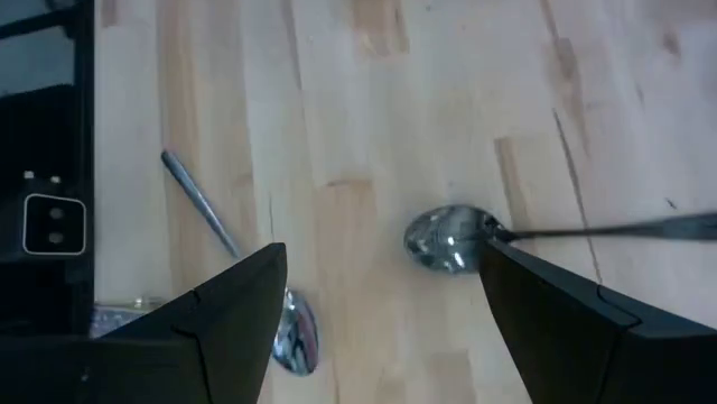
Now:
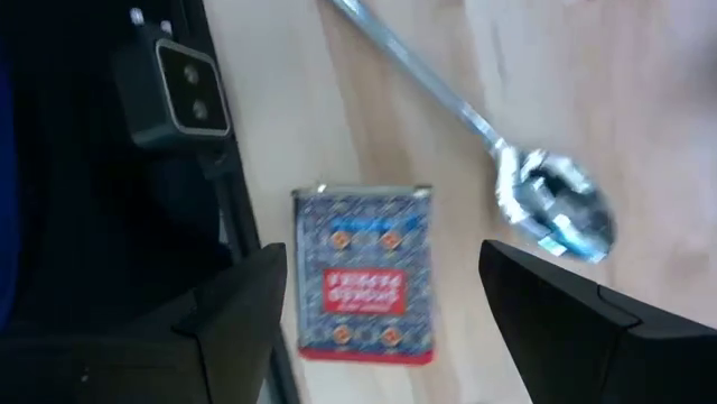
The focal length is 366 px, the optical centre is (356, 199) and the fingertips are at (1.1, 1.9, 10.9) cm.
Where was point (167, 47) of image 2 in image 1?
[40, 196]
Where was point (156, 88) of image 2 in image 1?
[19, 224]
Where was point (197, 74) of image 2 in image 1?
[63, 212]
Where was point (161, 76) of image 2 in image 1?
[25, 217]
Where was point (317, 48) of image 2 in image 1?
[159, 203]
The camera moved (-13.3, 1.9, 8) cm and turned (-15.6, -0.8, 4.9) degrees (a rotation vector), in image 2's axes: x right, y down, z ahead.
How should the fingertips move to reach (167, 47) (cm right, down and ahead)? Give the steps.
Same point in image 1: (40, 196)
Lens distortion: small
Without the rotation = (40, 196) rotated by (15.6, 0.8, -4.9) degrees = (36, 122)
Disparity in x = 36 - 167 = -131 px
Pixels from centre = 36 - 356 = -320 px
Depth = (focal length * move right - pixels from centre * move ahead) / disparity = (366 * (-13.3) - (-320) * 8) / (-131) = (-4867.8 - (-2560)) / (-131) = -2307.8 / (-131) = 17.6 cm
Right of the camera = (x - centre x) * depth / focal length = (167 - 356) * 17.6 / 366 = -9.1 cm
Down from the camera = (y - centre y) * depth / focal length = (47 - 199) * 17.6 / 366 = -7.3 cm
From the fingertips = (right, down, depth) - fingertips = (-9.1, -7.3, 17.6) - (1.1, 1.9, 10.9) = (-10.2, -9.2, 6.7) cm
Between the fingers? no
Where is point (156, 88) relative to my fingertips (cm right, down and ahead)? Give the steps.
Same point in image 1: (19, 224)
Lens distortion: small
Without the rotation = (19, 224) rotated by (15.6, 0.8, -4.9) degrees = (25, 152)
Disparity in x = 25 - 156 = -131 px
Pixels from centre = 25 - 356 = -331 px
Depth = (focal length * move right - pixels from centre * move ahead) / disparity = (366 * (-13.3) - (-331) * 8) / (-131) = (-4867.8 - (-2648)) / (-131) = -2219.8 / (-131) = 16.9 cm
Right of the camera = (x - centre x) * depth / focal length = (156 - 356) * 16.9 / 366 = -9.2 cm
Down from the camera = (y - centre y) * depth / focal length = (88 - 199) * 16.9 / 366 = -5.1 cm
From the fingertips = (right, down, depth) - fingertips = (-9.2, -5.1, 16.9) - (1.1, 1.9, 10.9) = (-10.3, -7.0, 6.0) cm
Between the fingers? no
